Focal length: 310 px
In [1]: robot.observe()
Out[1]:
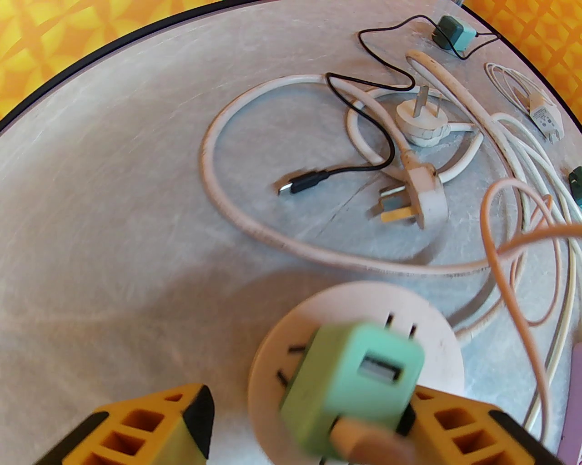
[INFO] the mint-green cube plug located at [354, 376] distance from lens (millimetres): 69
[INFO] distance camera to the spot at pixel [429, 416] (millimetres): 63
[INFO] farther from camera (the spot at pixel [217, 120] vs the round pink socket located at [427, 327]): spot at pixel [217, 120]
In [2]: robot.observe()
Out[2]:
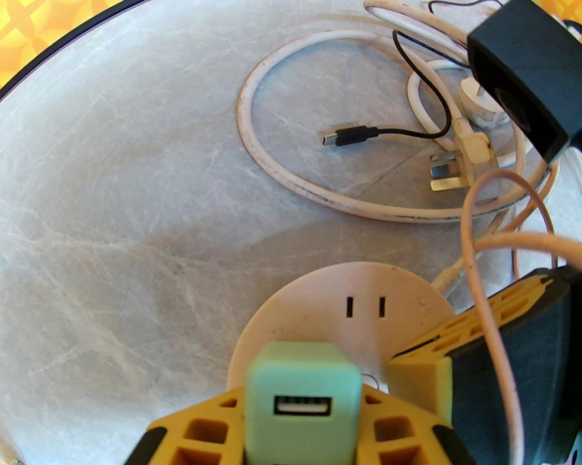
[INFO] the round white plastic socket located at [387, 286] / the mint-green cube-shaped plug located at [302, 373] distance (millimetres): 61
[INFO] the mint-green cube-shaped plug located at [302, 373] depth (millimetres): 59
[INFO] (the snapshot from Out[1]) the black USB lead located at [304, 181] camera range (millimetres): 164
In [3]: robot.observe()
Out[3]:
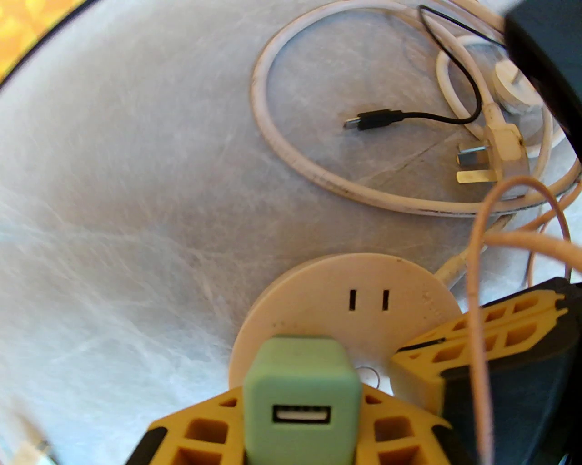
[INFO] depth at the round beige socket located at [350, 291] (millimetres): 107
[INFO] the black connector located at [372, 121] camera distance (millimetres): 129
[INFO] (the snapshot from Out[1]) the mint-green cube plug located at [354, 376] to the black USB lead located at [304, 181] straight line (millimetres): 116
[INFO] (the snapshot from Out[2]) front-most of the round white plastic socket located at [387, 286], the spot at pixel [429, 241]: round white plastic socket located at [387, 286]
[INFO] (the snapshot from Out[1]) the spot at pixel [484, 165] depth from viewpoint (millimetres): 200
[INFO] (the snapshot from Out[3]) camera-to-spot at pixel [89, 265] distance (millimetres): 140
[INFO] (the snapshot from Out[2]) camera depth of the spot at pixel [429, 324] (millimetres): 108
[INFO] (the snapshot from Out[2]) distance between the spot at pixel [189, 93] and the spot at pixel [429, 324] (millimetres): 171
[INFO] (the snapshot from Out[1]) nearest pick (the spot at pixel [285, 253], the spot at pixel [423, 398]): spot at pixel [423, 398]
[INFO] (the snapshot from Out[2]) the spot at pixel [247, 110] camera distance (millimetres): 148
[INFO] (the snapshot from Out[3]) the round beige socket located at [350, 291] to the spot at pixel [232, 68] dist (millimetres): 125
